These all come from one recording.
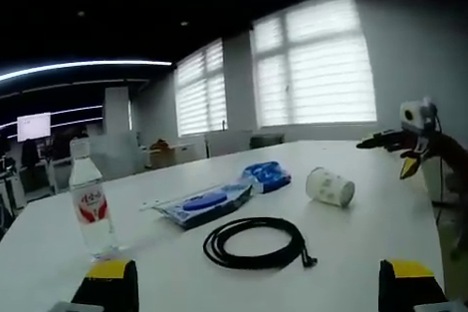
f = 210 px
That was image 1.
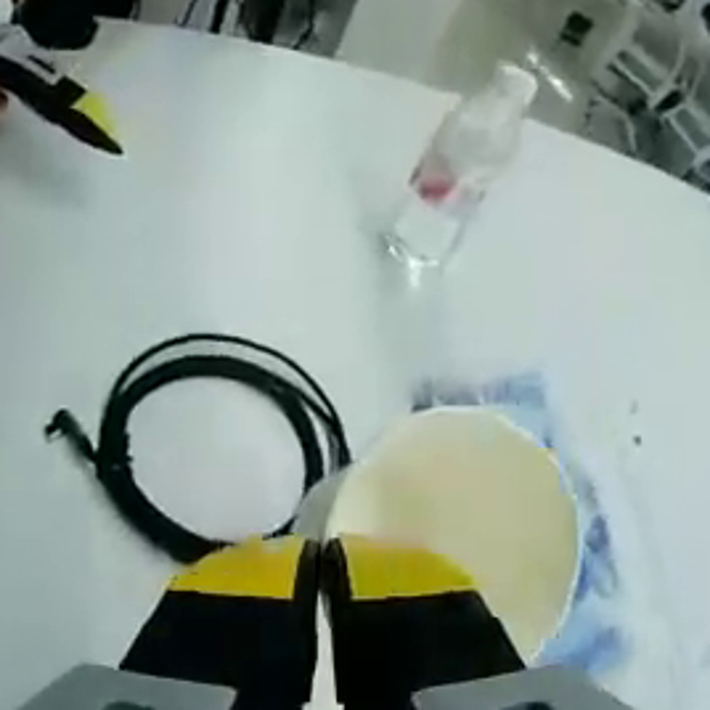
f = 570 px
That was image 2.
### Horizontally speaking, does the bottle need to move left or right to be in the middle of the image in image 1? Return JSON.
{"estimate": "right"}

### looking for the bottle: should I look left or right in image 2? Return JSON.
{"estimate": "right"}

